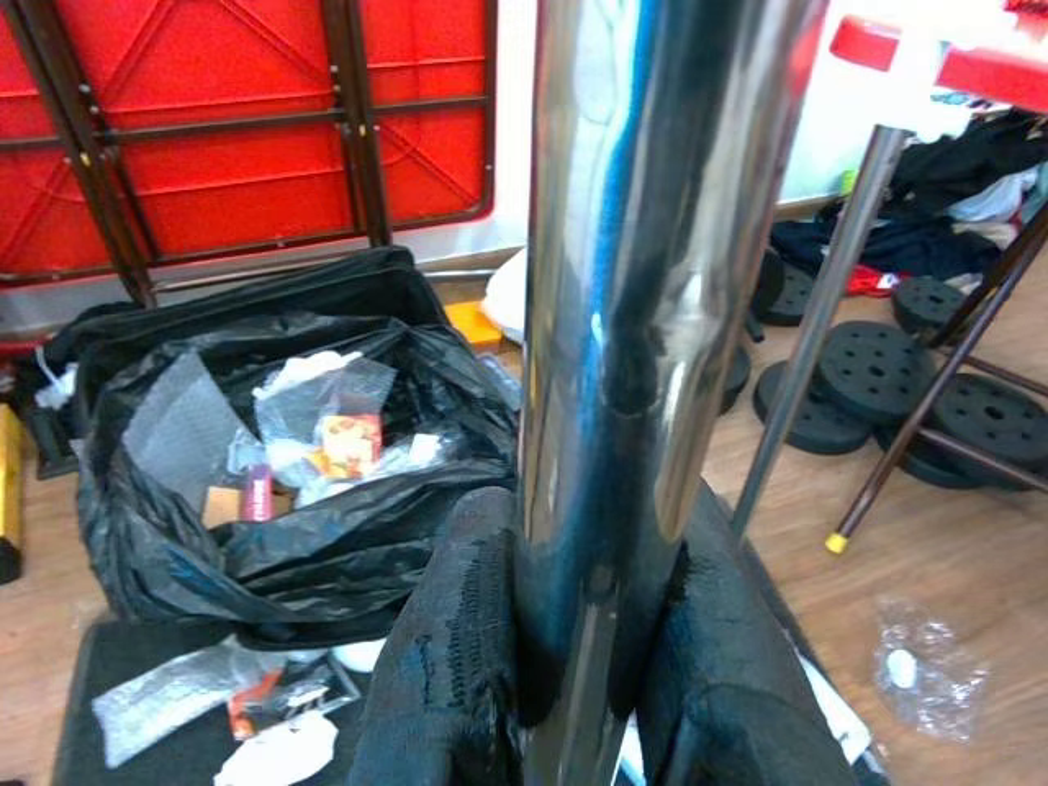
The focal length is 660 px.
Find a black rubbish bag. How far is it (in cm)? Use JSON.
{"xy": [321, 573], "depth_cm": 71.4}
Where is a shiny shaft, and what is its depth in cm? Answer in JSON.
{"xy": [886, 143], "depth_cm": 38.1}
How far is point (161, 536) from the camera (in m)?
0.64
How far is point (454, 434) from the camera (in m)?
0.83
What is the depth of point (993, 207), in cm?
135.3
